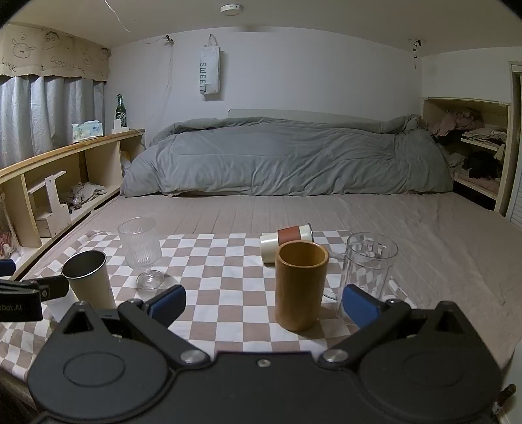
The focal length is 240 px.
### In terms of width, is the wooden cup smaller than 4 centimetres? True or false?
False

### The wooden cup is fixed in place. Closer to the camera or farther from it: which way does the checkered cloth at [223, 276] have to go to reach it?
Closer

